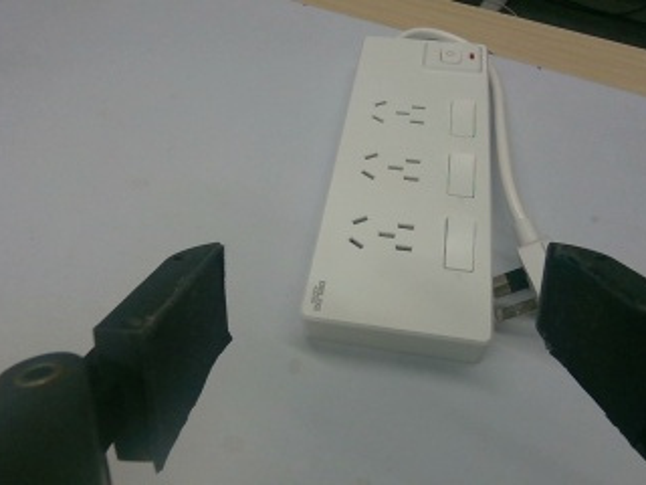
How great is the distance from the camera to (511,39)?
37.2cm

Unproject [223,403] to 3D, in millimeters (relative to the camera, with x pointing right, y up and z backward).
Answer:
(-45, -73, -202)

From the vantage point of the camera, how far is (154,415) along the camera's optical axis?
0.069m

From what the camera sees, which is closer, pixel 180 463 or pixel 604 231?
pixel 180 463

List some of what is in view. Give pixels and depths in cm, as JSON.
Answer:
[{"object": "plug", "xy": [513, 294], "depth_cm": 21.8}]

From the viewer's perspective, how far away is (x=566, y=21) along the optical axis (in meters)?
1.416

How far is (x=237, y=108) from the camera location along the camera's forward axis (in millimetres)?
311

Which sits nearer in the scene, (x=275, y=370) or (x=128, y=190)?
(x=275, y=370)

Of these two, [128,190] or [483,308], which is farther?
[128,190]

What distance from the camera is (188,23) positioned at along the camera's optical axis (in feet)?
1.220

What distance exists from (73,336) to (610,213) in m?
0.298

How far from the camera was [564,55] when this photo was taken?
1.172 feet

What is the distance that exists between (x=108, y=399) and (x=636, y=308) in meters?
0.084

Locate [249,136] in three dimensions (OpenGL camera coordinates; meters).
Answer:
(-0.049, 0.071, -0.295)

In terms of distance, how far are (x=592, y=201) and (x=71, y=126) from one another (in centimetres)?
34.2

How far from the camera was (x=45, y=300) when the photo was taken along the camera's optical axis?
0.237m

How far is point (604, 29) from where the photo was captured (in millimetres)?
1382

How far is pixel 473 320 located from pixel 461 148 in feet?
0.338
